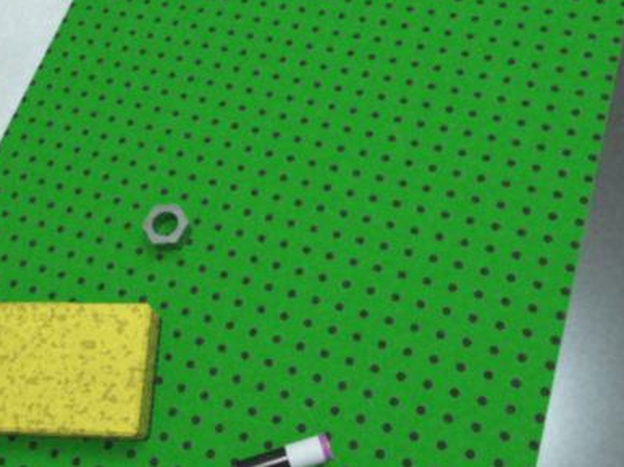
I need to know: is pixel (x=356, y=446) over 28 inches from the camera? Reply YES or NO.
NO.
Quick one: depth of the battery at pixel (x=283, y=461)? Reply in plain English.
The battery at pixel (x=283, y=461) sits 13 inches from the camera.
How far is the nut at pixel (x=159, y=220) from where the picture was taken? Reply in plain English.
The nut at pixel (x=159, y=220) has a depth from the camera of 16 inches.
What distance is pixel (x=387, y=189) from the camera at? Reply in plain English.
Along the camera's viewing axis, pixel (x=387, y=189) is 16 inches out.
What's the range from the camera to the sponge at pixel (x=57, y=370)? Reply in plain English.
The distance from the camera to the sponge at pixel (x=57, y=370) is 14 inches.
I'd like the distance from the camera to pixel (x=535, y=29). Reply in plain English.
Seen from the camera, pixel (x=535, y=29) lies at a depth of 18 inches.
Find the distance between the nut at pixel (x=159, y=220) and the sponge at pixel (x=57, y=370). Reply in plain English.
The vector from the nut at pixel (x=159, y=220) to the sponge at pixel (x=57, y=370) has a length of 4 inches.
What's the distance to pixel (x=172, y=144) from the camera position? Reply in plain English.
The range from the camera to pixel (x=172, y=144) is 17 inches.
